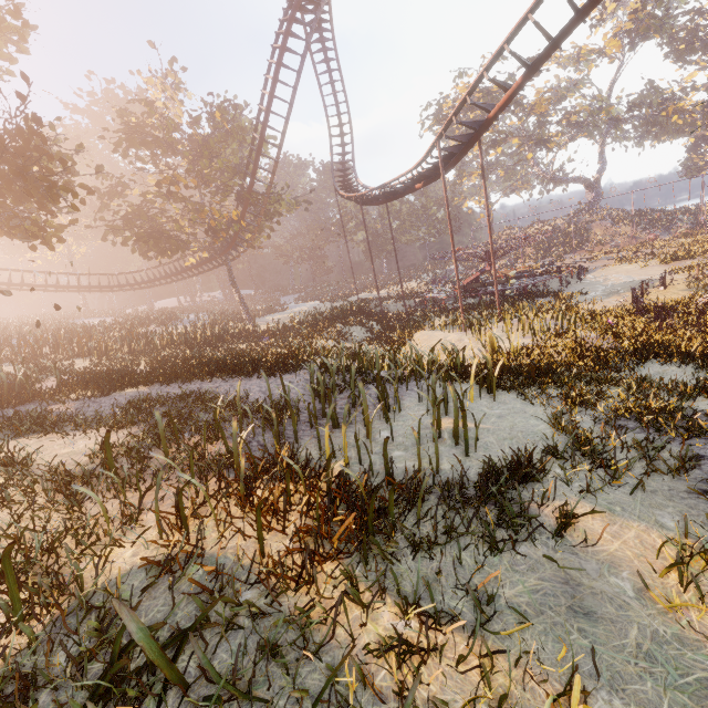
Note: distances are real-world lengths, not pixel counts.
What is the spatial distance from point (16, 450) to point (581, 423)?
1113cm

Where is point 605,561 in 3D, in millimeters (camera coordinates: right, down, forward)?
(2434, 2006, 3424)

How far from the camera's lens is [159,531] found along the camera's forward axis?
4.21 metres

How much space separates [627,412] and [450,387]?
11.1 ft

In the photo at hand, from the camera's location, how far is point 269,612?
3.12 m

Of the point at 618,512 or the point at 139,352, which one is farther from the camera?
the point at 139,352

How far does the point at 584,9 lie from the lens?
11484 mm

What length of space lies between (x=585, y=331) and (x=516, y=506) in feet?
33.4

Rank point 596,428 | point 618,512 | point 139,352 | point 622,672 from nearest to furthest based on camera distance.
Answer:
point 622,672 < point 618,512 < point 596,428 < point 139,352

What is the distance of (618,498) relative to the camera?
14.1 feet

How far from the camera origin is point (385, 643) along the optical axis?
2568 millimetres

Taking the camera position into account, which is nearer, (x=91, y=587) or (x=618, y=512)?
(x=91, y=587)

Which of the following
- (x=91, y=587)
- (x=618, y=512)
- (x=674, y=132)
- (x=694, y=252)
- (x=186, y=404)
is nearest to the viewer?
(x=91, y=587)

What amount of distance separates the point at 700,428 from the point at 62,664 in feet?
26.6

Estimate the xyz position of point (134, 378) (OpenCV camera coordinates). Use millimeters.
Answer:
(-7953, 901, 12820)

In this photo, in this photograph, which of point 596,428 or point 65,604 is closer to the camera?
point 65,604

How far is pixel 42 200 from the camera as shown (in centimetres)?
1277

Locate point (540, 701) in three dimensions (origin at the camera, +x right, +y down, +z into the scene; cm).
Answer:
(122, 228, 232)

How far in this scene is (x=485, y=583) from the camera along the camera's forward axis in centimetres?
309

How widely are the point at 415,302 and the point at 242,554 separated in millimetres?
29752

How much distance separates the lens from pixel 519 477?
4516 mm

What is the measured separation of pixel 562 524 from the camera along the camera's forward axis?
3.68 metres

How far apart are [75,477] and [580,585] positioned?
714 centimetres
